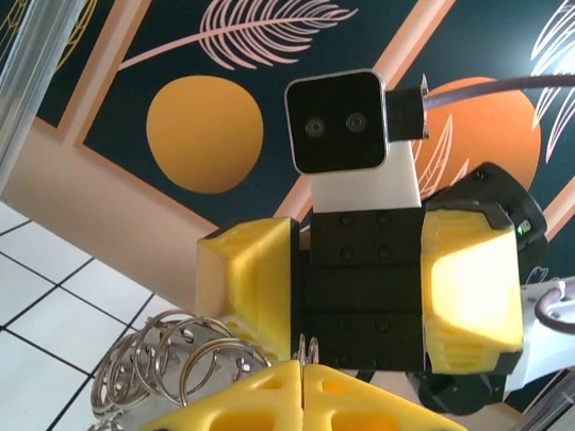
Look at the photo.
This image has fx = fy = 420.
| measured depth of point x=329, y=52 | 60.5 cm. |
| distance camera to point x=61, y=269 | 55.2 cm. |
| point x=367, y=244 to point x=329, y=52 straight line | 48.8 cm. |
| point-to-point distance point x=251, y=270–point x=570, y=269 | 73.7 cm. |
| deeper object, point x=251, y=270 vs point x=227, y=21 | Point x=227, y=21. |
